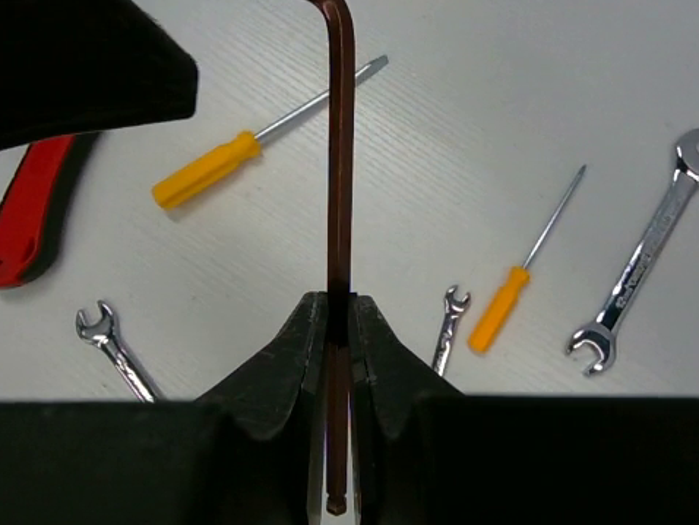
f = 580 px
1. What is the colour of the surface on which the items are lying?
The surface is a pale greyish white.
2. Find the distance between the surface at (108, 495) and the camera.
0.033 meters.
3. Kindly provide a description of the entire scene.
A dark gripper holds a brownish, bent hex key upright in the centre of the view. Beyond it, two screwdrivers with yellow-orange handles and three silver wrenches are spread over a pale surface. A red and black object is partly visible at the left edge, below a large black shape in the upper left corner.
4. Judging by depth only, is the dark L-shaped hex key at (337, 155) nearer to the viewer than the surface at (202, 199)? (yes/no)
Yes.
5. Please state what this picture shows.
The picture shows a dark gripper holding a hex key above a table on which several hand tools are lying.
